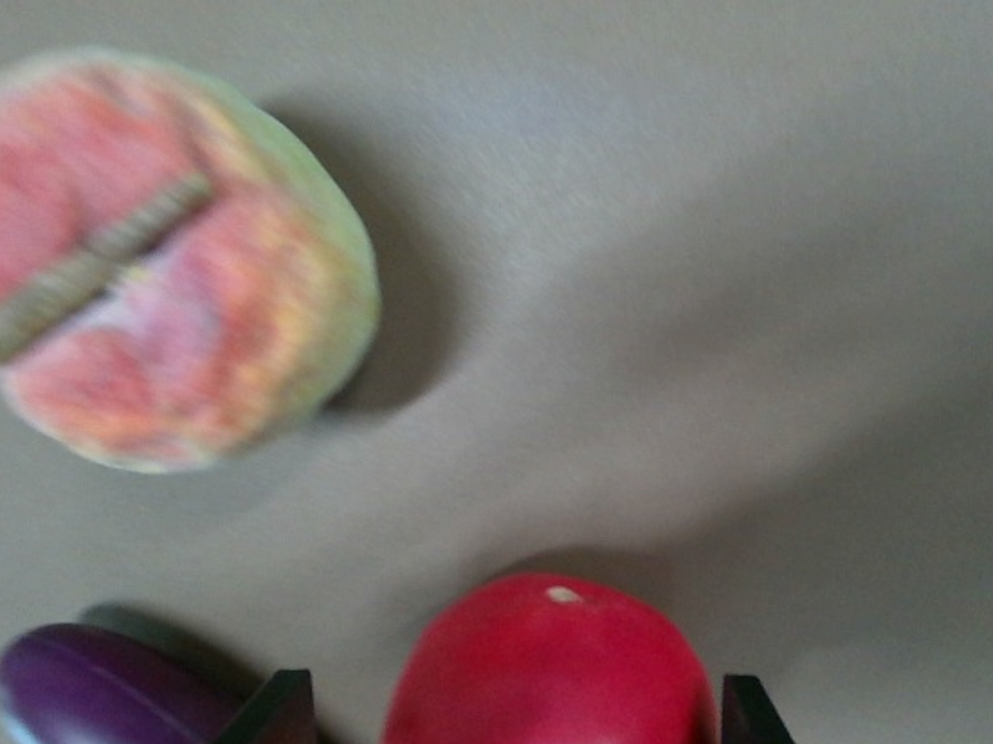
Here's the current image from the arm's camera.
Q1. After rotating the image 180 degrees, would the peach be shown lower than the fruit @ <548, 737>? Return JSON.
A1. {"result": "yes"}

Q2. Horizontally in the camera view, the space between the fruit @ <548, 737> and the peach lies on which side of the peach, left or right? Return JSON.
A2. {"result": "right"}

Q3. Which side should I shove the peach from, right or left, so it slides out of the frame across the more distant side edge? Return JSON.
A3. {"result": "left"}

